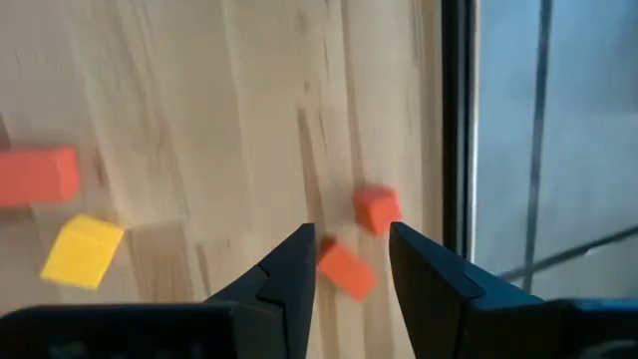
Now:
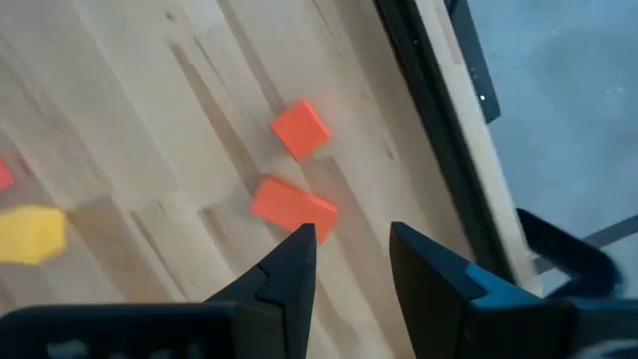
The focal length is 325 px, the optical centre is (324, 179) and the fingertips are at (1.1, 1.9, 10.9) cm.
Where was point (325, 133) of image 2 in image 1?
[393, 216]
